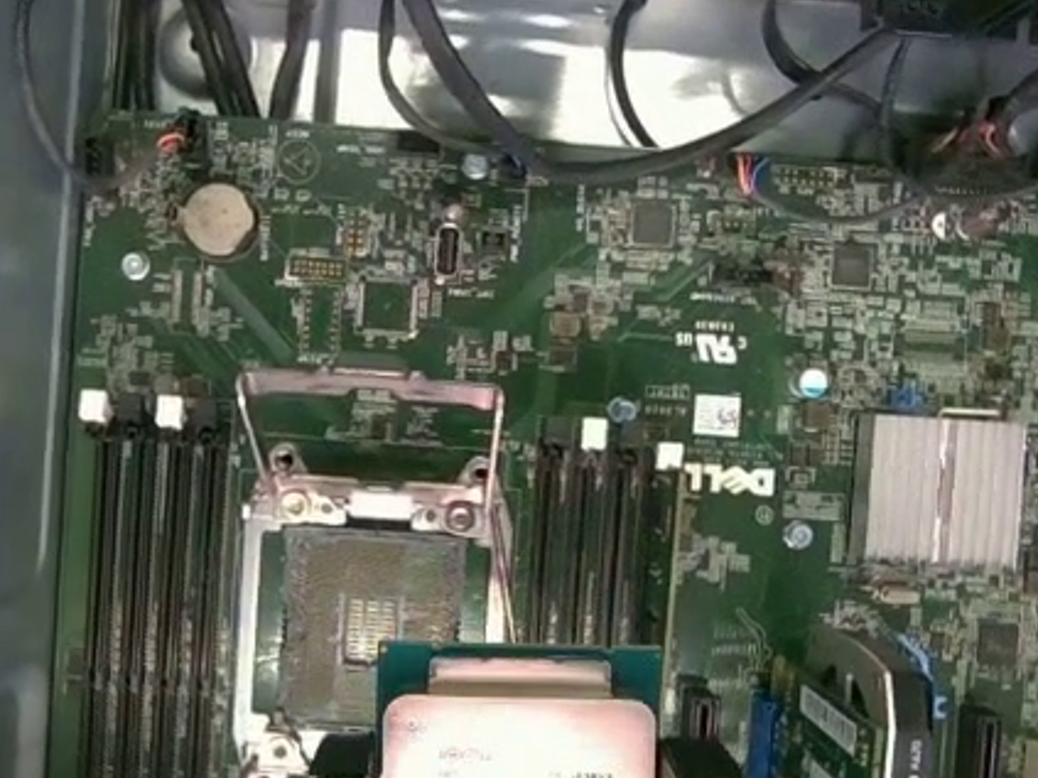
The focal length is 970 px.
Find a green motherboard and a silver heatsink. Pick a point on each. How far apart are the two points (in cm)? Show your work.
Green motherboard: at (693, 352), depth: about 28.0 cm
Silver heatsink: at (938, 487), depth: about 27.1 cm
Difference in the image plane: about 7.7 cm
Depth difference = 28.0 - 27.1 = 0.9 cm
Total distance = sqrt(difference in the image plane^2 + depth difference^2) = sqrt(7.7^2 + 0.9^2) = 7.8 cm
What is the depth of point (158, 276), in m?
0.278
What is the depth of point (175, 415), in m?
0.261
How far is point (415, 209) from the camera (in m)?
0.279
